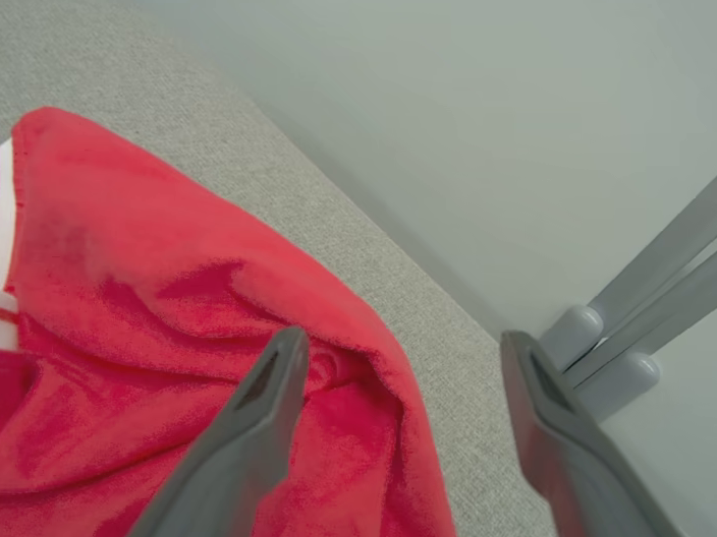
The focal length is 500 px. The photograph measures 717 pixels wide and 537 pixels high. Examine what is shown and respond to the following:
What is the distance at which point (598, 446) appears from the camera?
7.3 centimetres

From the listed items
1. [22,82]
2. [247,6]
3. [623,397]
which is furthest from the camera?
[247,6]

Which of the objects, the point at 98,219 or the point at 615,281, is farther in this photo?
the point at 615,281

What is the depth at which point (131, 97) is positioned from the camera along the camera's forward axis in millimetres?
310

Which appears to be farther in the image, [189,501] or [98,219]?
[98,219]

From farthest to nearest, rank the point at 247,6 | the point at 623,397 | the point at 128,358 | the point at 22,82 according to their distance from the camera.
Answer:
1. the point at 247,6
2. the point at 623,397
3. the point at 22,82
4. the point at 128,358

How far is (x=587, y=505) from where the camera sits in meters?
0.07

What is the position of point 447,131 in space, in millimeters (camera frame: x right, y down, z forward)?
(90, -137, 509)

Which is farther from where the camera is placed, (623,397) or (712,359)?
(623,397)

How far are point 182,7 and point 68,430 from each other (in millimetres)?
737

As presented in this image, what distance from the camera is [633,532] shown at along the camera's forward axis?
0.06 meters

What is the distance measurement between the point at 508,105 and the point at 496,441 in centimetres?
32.8

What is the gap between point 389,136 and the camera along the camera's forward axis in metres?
0.56

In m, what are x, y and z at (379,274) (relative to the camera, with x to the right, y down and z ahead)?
(0.013, 0.004, 0.289)

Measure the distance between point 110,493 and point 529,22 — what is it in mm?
438

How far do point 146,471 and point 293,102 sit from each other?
574mm

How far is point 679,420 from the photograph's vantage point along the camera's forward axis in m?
0.45

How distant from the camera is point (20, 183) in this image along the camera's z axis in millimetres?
184

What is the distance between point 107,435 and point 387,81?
478 mm

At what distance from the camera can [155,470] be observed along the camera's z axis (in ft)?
0.46

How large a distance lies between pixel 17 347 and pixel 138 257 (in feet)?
0.15

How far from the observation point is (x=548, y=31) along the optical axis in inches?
16.07

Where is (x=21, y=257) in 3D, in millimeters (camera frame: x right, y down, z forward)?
(-107, -3, 165)
